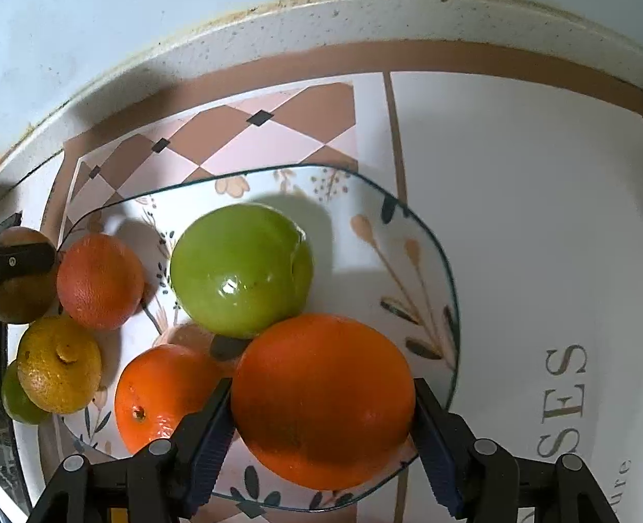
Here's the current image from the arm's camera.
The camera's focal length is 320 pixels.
Prompt: By what amount is the spot at pixel (x=148, y=199) deeper than the big orange @ (x=324, y=395) (millimeters)?
Response: My estimate is 84 mm.

Prompt: Estimate the distance from the camera to the green apple @ (x=241, y=269). (Unit: millimeters)
Response: I'd say 105 mm.

Prompt: Is the spot at pixel (x=472, y=419) farther from the camera than the spot at pixel (x=196, y=460), or is it the other way around?
Response: The more distant is the spot at pixel (x=472, y=419).

Prompt: farther from camera: the spot at pixel (x=426, y=139) than the spot at pixel (x=132, y=451)? Return a boolean.
Response: true

Prompt: Are the camera and the yellow citrus @ (x=59, y=364) less than 53 mm apart? Return a boolean.
Response: false

